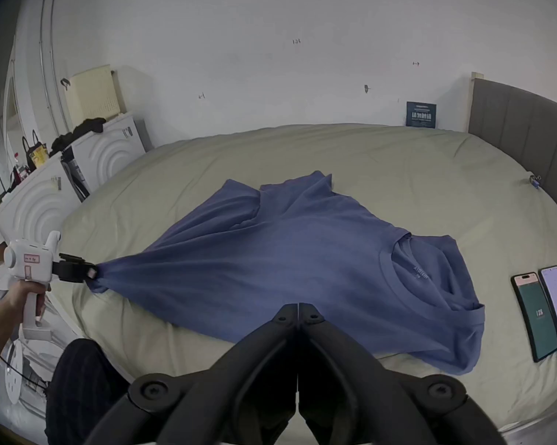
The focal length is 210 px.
Q1. distance camera pixel [153, 134]
A1. 55.4 inches.

Q2. distance camera pixel [463, 176]
A2. 16.1 inches.

Q3. distance camera pixel [169, 54]
A3. 37.7 inches.

